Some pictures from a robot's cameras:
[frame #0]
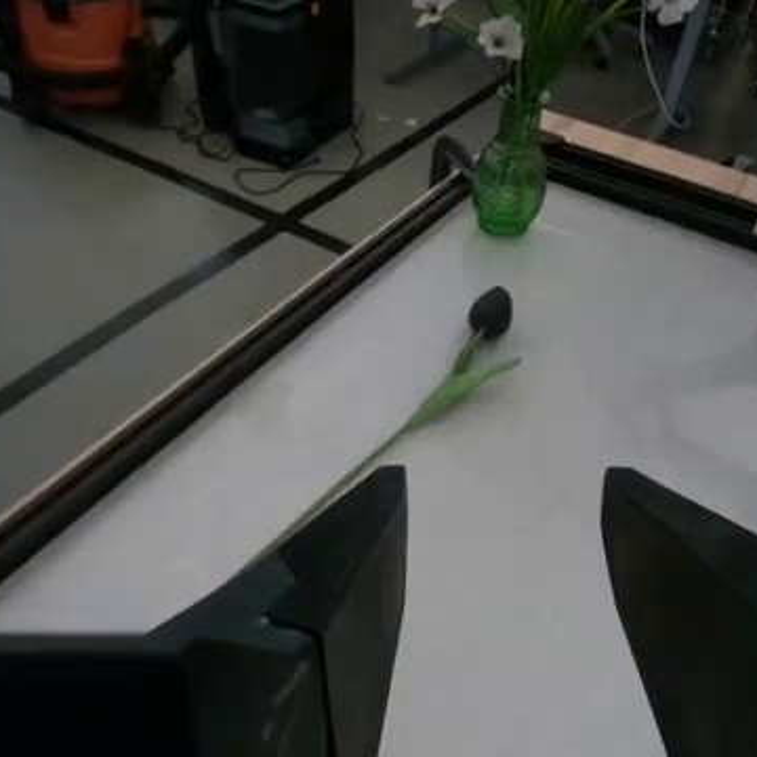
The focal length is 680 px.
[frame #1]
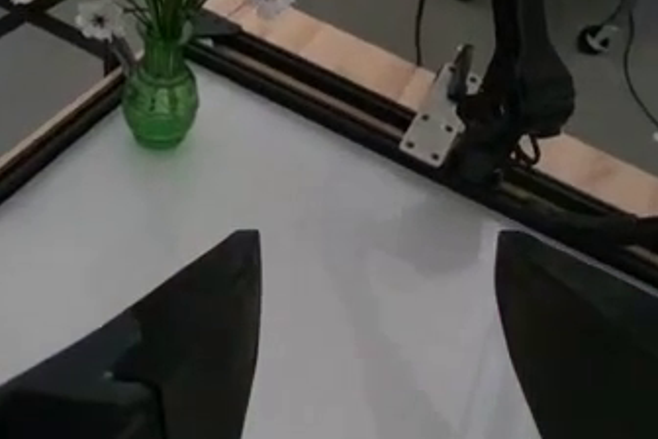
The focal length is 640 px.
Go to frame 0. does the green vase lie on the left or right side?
right
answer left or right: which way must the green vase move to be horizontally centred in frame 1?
right
